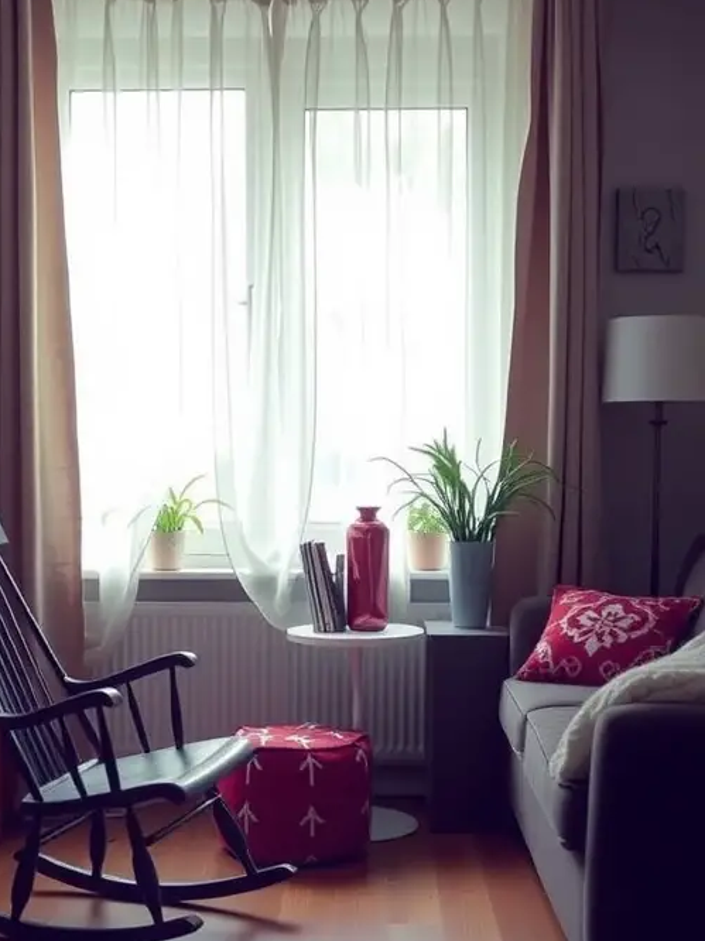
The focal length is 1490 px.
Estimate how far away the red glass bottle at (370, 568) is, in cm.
441.0
